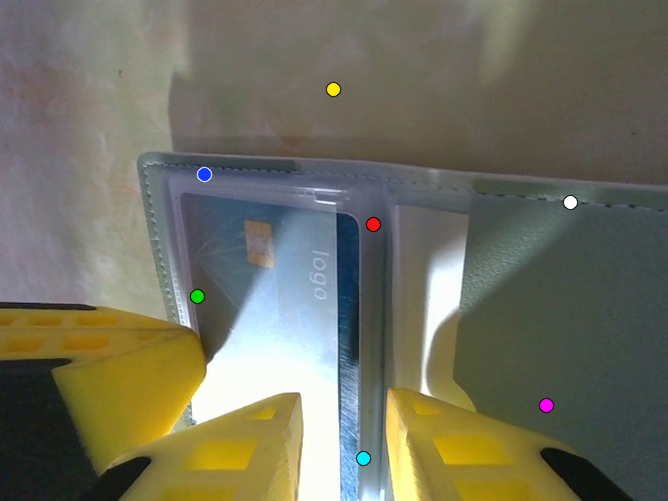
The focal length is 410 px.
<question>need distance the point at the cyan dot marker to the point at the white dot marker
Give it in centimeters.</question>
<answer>7.6</answer>
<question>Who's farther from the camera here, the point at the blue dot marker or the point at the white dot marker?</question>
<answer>point at the blue dot marker</answer>
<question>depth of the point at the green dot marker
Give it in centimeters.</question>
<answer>11.7</answer>
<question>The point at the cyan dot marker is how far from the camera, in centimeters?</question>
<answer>10.1</answer>
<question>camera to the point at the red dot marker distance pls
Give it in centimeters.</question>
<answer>8.4</answer>
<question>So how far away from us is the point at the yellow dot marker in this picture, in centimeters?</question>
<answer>9.0</answer>
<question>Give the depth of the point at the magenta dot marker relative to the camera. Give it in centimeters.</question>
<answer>7.5</answer>
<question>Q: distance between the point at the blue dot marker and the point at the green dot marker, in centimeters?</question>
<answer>3.6</answer>
